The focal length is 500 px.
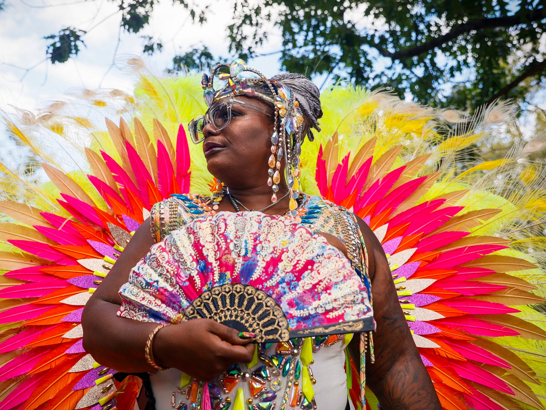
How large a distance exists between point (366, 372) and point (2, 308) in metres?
1.70

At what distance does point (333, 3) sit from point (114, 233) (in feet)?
13.1

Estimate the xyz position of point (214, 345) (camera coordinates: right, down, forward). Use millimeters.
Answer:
(-172, 409, 1449)

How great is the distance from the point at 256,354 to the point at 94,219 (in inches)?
50.5

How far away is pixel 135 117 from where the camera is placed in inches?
114

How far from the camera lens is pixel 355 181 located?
2900 millimetres

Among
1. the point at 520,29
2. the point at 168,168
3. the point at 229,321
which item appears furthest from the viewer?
the point at 520,29

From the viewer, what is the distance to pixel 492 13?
18.3 feet

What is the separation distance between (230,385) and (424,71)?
495 centimetres

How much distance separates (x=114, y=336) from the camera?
1.65 metres

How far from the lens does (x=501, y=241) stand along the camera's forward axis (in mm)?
2623

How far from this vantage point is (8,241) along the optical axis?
95.7 inches

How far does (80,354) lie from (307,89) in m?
1.70

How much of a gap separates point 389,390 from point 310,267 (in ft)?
2.29

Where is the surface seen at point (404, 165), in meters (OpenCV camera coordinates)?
(0.77, -0.23, 2.95)

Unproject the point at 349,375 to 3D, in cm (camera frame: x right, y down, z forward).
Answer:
(36, 81, 241)

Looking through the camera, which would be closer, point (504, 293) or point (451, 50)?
point (504, 293)

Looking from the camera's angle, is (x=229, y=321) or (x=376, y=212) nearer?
(x=229, y=321)

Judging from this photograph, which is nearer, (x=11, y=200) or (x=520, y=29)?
(x=11, y=200)

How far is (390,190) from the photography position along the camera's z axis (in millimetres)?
2886

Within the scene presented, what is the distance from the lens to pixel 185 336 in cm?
149

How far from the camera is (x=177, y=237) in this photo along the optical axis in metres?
1.70

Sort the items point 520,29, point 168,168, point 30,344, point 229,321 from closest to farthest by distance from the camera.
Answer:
1. point 229,321
2. point 30,344
3. point 168,168
4. point 520,29
